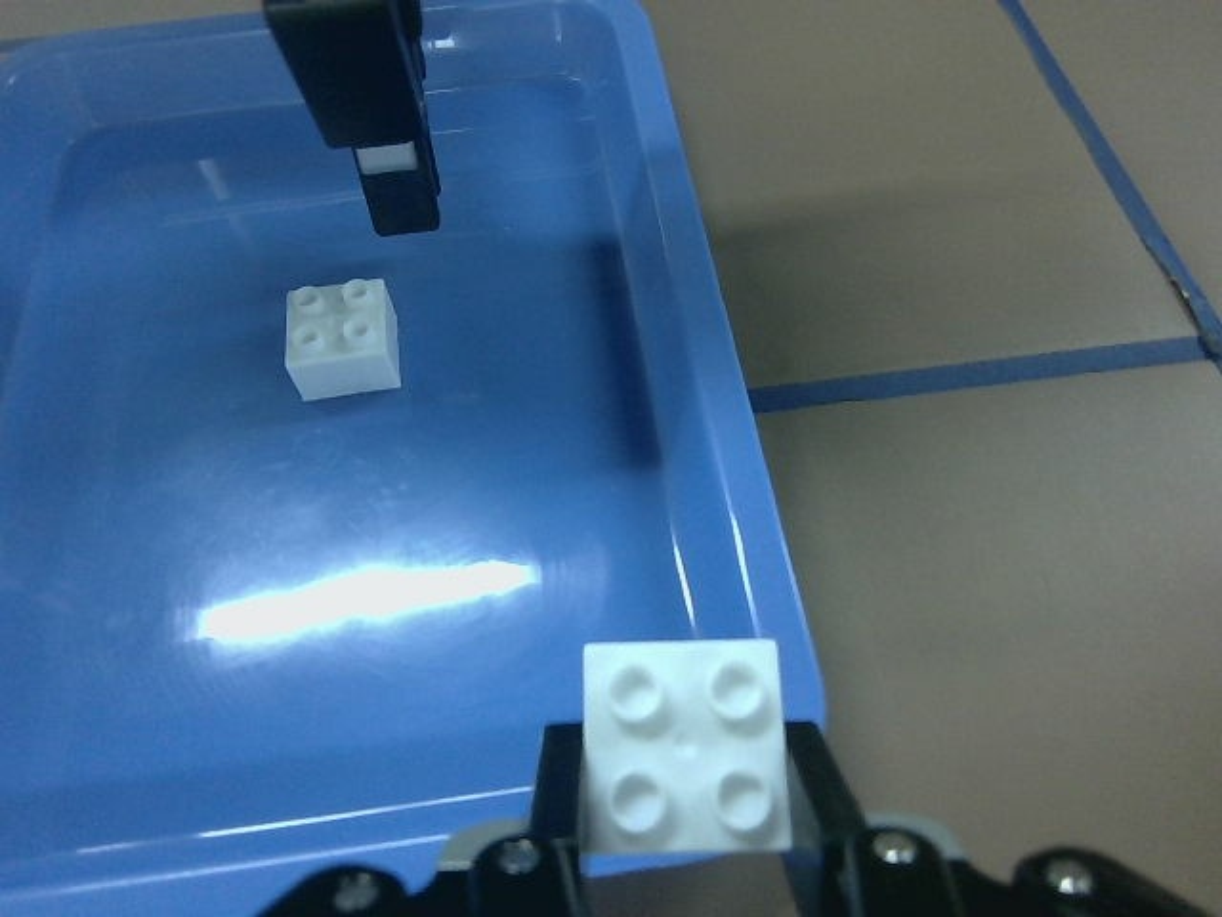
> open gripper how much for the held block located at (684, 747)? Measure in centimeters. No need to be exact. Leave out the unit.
3
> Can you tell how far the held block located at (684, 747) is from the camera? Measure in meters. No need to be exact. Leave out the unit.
0.14
